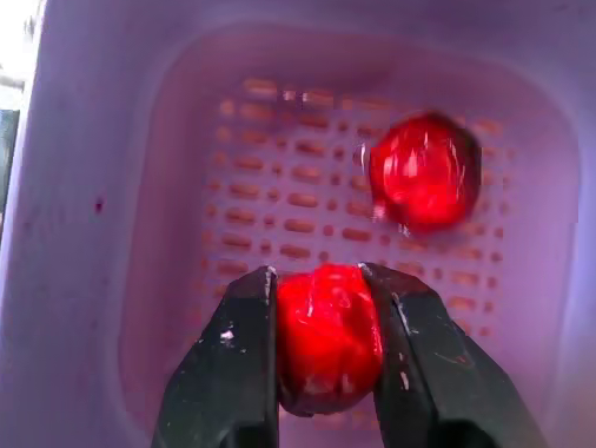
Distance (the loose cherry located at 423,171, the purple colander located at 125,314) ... 9.7 cm
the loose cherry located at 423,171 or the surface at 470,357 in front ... The surface at 470,357
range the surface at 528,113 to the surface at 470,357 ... 10.0 cm
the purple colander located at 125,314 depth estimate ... 13.3 cm
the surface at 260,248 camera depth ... 14.3 cm
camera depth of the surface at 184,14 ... 11.7 cm
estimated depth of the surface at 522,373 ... 14.2 cm
